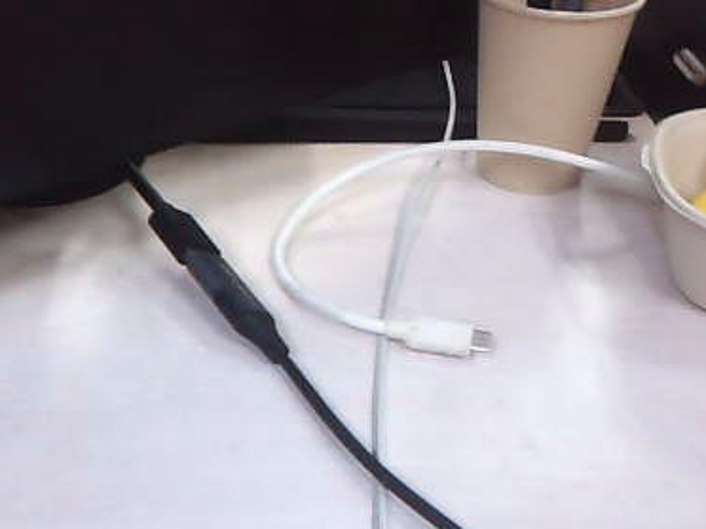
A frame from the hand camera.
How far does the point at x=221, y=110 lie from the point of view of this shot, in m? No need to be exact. 0.35 m
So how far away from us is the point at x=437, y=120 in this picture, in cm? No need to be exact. 45 cm
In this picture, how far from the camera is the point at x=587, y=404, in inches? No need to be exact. 12 in
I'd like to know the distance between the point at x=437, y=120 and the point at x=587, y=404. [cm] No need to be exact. 20 cm
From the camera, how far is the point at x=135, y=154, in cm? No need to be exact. 34 cm
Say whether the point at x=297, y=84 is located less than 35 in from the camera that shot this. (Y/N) Y
